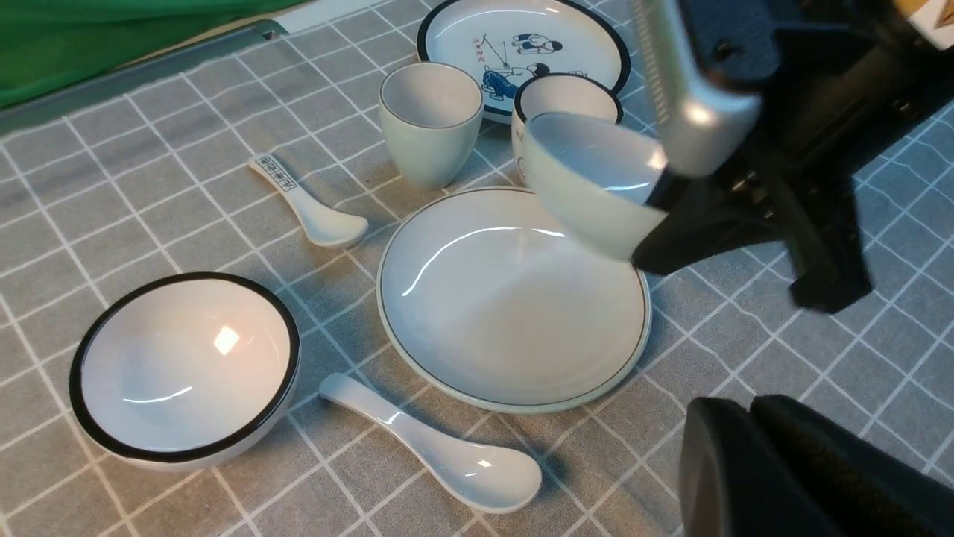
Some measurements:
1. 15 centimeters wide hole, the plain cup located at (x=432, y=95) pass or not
Yes
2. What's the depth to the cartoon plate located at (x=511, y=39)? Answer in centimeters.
About 63.2 centimeters
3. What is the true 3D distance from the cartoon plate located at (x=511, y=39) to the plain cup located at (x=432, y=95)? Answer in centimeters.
About 17.4 centimeters
